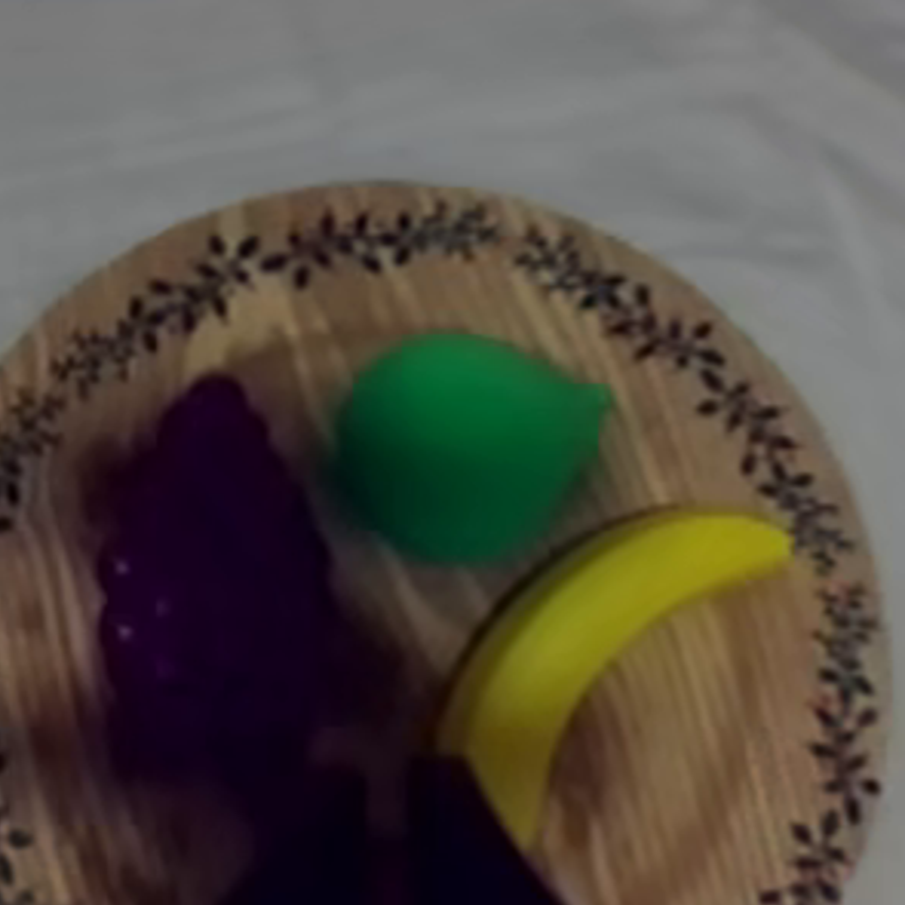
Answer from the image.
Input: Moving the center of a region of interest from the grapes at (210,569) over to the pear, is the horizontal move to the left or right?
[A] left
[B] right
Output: [B]
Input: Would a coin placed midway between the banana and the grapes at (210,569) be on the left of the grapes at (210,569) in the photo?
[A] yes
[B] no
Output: [B]
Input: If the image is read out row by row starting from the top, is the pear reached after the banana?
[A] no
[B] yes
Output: [A]
